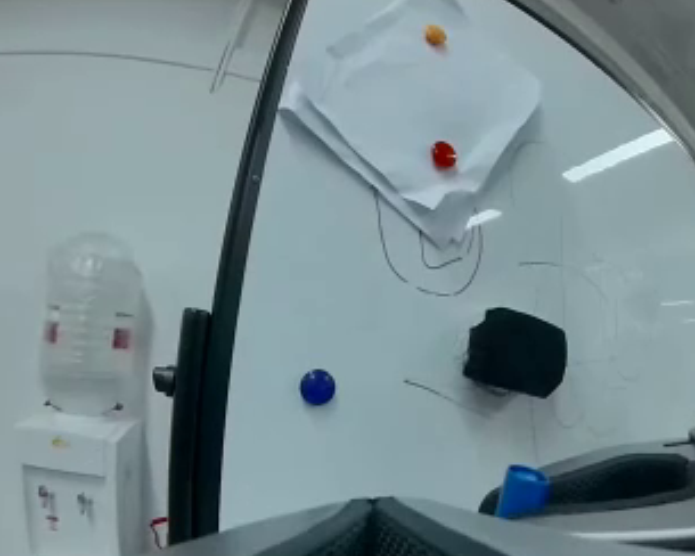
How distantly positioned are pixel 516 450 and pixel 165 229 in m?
1.136

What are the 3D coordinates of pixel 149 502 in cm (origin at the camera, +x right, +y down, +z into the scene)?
(-64.8, 69.1, 86.9)

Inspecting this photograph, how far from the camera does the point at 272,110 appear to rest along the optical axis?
30.0 centimetres

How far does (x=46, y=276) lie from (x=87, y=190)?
0.378 meters

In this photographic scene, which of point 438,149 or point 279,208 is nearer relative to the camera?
point 279,208

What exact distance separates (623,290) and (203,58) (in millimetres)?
1554

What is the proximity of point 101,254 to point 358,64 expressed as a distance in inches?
33.73

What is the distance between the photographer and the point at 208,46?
49.48 inches

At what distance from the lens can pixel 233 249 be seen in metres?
0.271

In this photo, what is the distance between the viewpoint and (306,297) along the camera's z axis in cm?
28.3

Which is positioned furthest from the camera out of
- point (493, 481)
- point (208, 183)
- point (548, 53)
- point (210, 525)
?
point (208, 183)

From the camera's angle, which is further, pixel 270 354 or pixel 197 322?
pixel 270 354

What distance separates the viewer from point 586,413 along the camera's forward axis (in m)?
0.368

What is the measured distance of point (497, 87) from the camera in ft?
1.295

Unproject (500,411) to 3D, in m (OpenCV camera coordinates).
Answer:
(0.162, 0.139, 0.325)

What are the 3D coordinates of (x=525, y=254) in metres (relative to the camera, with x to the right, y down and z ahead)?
(0.204, -0.032, 0.370)

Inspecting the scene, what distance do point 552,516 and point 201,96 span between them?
148.8cm

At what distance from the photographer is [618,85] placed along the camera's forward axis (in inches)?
21.48

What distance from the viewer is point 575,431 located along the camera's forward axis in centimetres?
35.7

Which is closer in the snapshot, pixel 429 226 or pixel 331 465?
pixel 331 465

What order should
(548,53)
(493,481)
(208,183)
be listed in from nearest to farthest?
(493,481)
(548,53)
(208,183)

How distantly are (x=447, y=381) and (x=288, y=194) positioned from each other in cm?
22.5

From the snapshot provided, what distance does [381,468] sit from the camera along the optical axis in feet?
0.906
